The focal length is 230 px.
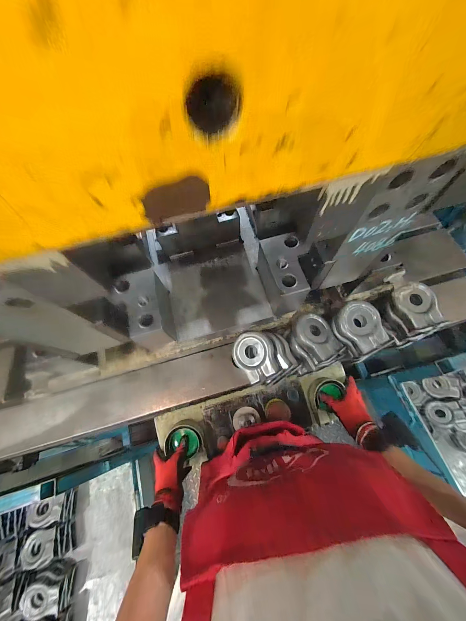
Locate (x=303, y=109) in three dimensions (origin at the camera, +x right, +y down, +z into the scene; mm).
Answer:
(32, -90, 102)

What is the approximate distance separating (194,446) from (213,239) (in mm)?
509

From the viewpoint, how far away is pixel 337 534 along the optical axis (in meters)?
0.186

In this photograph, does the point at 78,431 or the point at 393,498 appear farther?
the point at 78,431

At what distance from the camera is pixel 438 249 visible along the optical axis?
68.2 centimetres

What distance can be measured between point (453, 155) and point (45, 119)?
31.8 cm

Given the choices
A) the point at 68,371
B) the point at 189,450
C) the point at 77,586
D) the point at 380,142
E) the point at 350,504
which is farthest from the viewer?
the point at 77,586

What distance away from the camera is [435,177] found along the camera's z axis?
24.0 centimetres

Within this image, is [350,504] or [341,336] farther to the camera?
[341,336]

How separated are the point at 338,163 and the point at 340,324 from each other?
1.533 ft

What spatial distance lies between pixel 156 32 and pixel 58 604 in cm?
123.6

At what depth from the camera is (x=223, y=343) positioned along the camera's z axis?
0.590m

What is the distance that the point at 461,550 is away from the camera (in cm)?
17.0

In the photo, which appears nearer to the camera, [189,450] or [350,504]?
[350,504]

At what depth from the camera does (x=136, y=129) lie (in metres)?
0.092

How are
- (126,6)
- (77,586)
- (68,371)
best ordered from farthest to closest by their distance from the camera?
1. (77,586)
2. (68,371)
3. (126,6)

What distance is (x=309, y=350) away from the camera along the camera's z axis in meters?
0.536

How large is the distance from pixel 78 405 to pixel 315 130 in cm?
71.0

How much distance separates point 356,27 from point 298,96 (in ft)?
0.081

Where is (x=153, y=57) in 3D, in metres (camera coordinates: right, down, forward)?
(-0.026, -0.084, 0.075)

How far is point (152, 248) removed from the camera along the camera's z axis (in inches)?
23.02

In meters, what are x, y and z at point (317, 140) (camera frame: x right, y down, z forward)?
(0.043, -0.087, 0.117)

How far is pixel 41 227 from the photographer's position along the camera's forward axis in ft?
0.392
